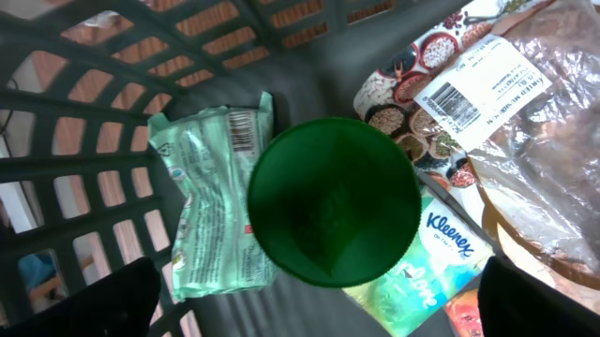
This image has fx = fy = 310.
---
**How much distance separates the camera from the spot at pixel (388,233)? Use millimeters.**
111 millimetres

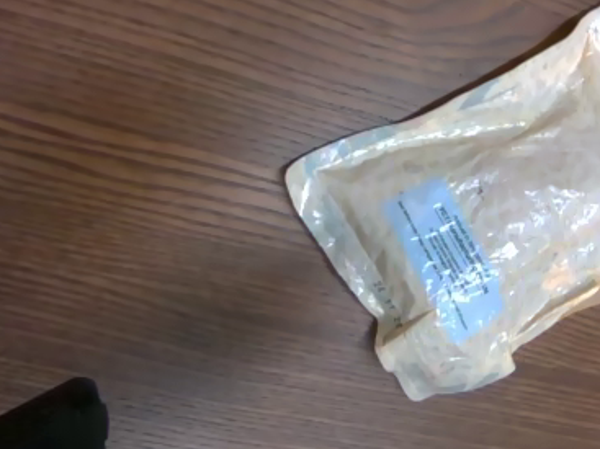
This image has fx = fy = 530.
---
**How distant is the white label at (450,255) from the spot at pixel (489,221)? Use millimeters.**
26 millimetres

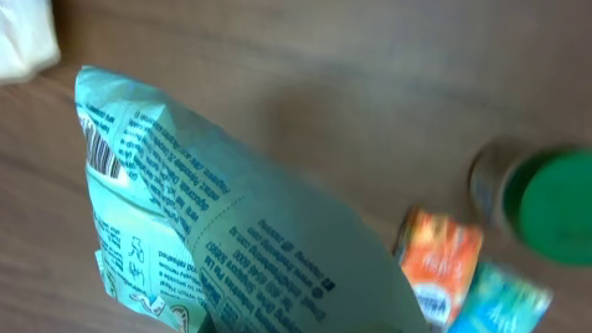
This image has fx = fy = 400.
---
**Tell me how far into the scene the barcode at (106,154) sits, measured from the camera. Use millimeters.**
108 millimetres

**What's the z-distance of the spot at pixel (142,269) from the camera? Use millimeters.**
113 millimetres

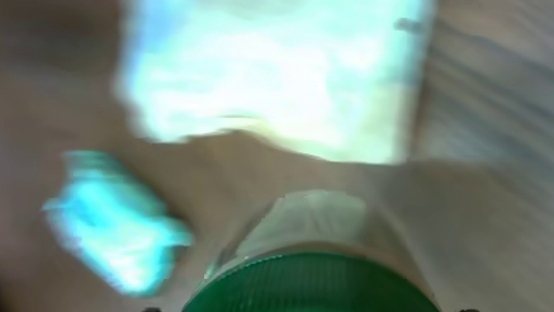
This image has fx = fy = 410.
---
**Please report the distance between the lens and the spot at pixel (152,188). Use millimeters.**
343 millimetres

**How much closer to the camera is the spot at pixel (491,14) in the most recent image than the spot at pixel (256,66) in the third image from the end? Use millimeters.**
44 millimetres

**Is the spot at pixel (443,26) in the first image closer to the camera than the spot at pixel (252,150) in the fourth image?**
yes

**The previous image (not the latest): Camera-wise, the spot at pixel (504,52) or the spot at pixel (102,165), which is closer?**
the spot at pixel (102,165)

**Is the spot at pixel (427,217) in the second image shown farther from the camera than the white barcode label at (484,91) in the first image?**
yes

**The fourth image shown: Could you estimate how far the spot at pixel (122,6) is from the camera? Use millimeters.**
356 millimetres

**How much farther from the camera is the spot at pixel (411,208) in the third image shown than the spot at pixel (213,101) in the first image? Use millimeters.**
116 millimetres

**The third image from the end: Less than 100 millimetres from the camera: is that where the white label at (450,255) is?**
no

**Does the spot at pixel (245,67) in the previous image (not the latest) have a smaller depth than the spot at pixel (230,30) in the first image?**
no

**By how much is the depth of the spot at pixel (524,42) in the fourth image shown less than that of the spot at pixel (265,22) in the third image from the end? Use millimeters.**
51 millimetres

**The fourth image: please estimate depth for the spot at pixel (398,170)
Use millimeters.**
245 millimetres

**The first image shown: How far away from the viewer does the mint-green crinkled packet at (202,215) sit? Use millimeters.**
187 millimetres

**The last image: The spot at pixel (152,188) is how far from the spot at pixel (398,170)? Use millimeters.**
200 millimetres

